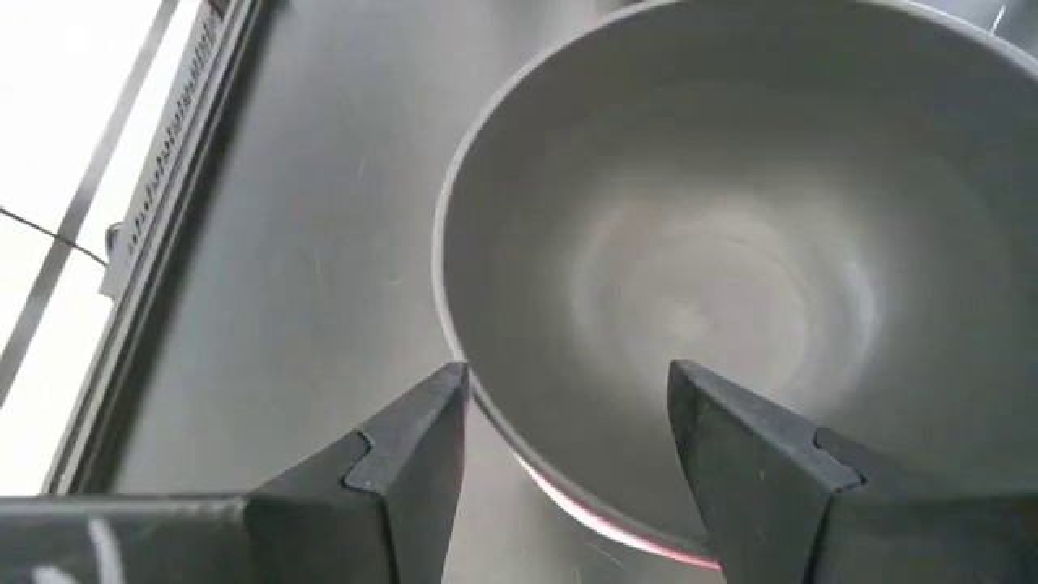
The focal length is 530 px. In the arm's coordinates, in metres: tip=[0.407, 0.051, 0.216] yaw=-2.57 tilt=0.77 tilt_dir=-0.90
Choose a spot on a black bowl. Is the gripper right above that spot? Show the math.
Black bowl: pixel (712, 278)
Spot straight below the gripper: (578, 477)
Gap right in the image ≈ 0.052 m
Gap up in the image ≈ 0.057 m
Image right, in the arm's axes = (cos(yaw), sin(yaw)) = (cos(-2.57), sin(-2.57)) = (-0.841, -0.541)
Image up, in the arm's axes = (-sin(yaw), cos(yaw)) = (0.541, -0.841)
Move = gap right * image right + gap up * image up = 0.052 * (-0.841, -0.541) + 0.057 * (0.541, -0.841) = (-0.013, -0.076) m
New position = tip + move = (0.407, 0.051) + (-0.013, -0.076) = (0.394, -0.025) m
Length of the move = sqrt((-0.013)^2 + (-0.076)^2) = 0.077 m
Lined up (within 0.02 m)? 0.077 >= 0.02, so no
